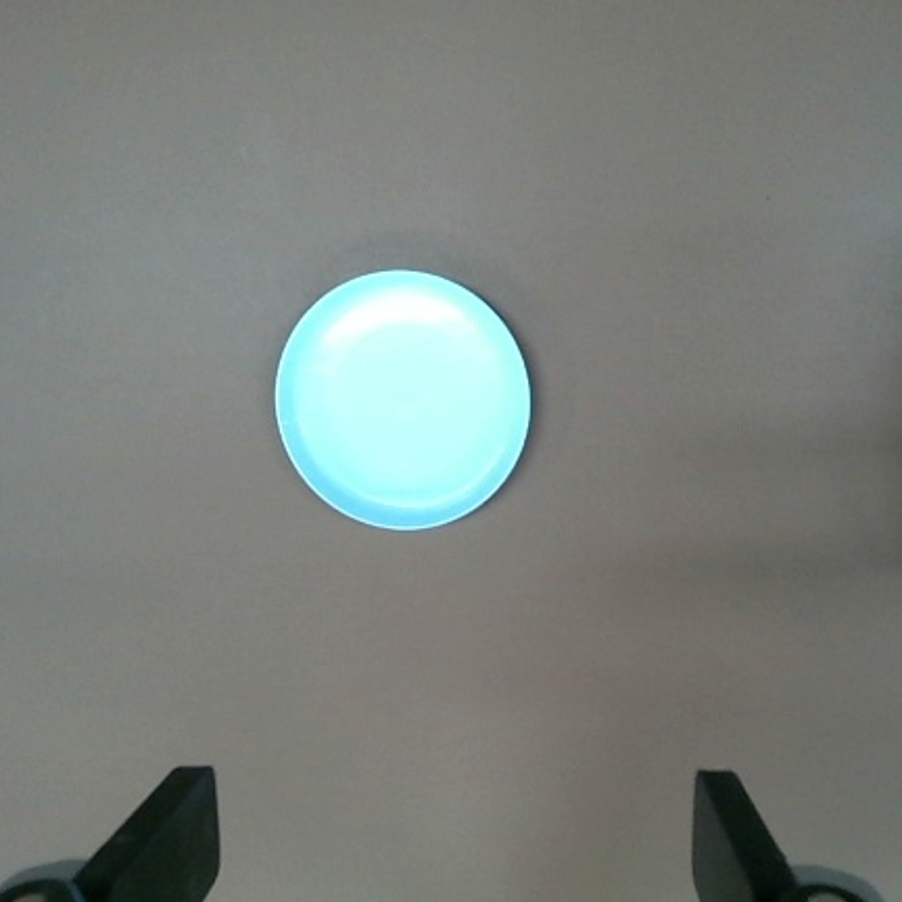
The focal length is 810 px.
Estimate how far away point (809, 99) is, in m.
0.539
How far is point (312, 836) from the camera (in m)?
0.680
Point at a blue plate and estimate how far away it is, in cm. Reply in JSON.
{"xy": [404, 391], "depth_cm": 59.3}
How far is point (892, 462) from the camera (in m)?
0.584
